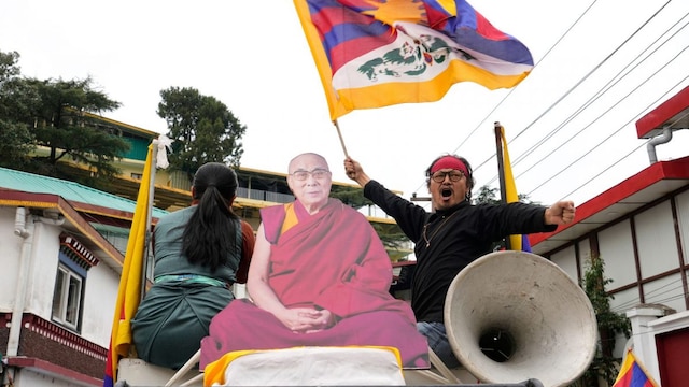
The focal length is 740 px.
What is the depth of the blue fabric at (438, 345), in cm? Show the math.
Endpoints: (425, 321), (456, 368)
True span ≈ 29.4 cm
Span in the image = √((456 − 425)² + (368 − 321)²) = 56 px
Depth = focal length × true span ÷ span in the image = 740 × 29.4 ÷ 56 = 388.5 cm
